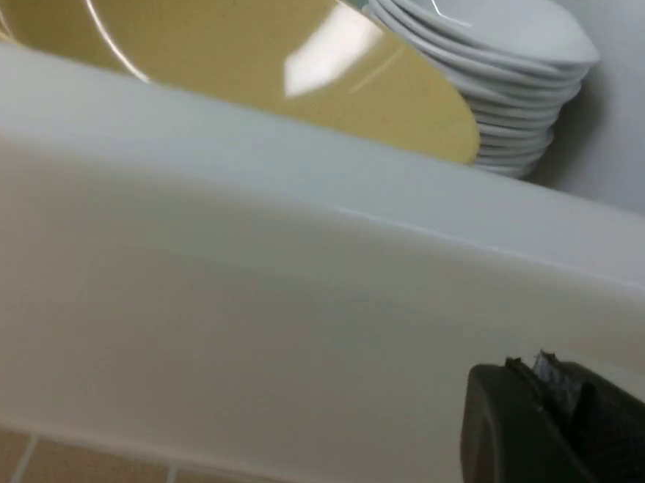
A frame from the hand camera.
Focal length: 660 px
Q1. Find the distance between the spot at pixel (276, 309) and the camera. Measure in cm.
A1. Maybe 14.0 centimetres.

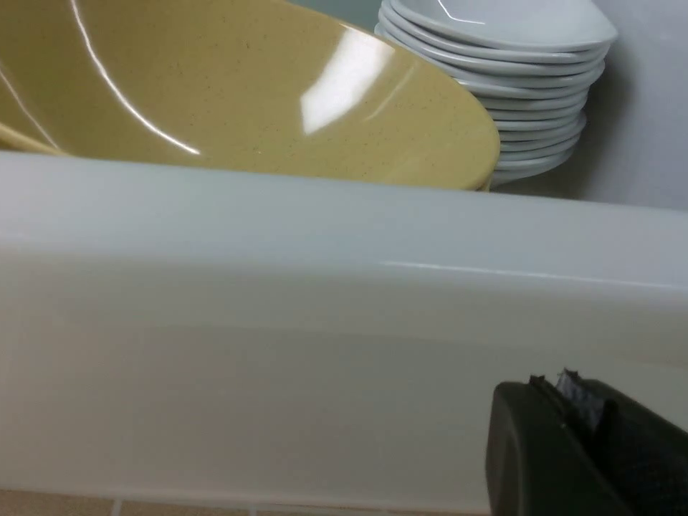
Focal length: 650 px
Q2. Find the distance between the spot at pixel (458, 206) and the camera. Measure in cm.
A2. Maybe 14.0 centimetres.

